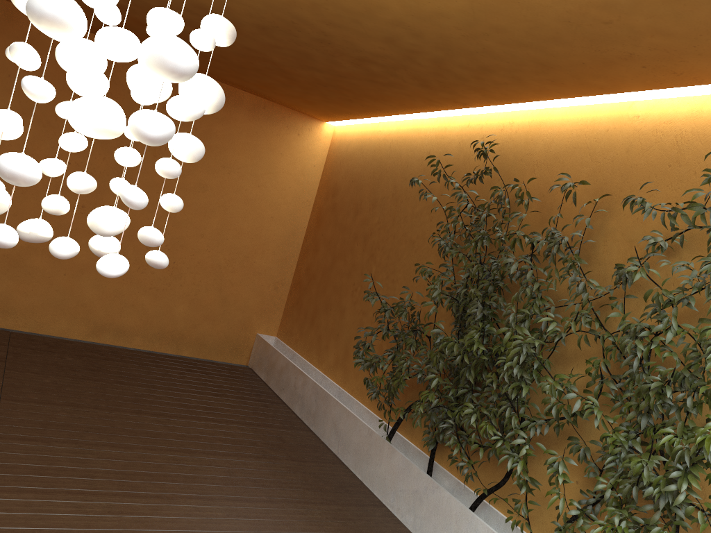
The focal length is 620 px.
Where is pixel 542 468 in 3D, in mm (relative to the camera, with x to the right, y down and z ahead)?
(1091, 1180, 3589)

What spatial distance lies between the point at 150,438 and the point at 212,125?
11.6ft

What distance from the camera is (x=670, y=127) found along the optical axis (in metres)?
3.36

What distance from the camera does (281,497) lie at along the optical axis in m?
4.03

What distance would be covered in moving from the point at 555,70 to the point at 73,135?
2.67 meters

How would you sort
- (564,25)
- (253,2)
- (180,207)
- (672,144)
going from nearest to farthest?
(180,207)
(564,25)
(672,144)
(253,2)

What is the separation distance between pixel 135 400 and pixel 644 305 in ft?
12.8

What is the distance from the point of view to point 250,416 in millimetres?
5467

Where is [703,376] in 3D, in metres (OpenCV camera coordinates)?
(1.51, 0.48, 2.68)

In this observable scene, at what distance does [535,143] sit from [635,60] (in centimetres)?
123

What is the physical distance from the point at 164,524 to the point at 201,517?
243 mm

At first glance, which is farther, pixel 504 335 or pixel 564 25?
pixel 504 335

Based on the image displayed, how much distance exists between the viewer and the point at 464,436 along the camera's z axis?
397 cm

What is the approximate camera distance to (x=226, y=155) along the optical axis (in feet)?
22.1

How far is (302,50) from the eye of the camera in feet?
14.8

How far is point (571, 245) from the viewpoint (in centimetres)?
378

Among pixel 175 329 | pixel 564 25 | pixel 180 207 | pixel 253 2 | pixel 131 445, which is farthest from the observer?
pixel 175 329

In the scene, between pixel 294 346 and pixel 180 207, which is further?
pixel 294 346

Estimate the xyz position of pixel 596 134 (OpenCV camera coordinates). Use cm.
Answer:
(149, -81, 380)

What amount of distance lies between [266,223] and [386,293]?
7.17 ft

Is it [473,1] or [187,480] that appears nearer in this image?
[473,1]

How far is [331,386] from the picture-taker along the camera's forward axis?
232 inches

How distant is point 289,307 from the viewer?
7.21 m
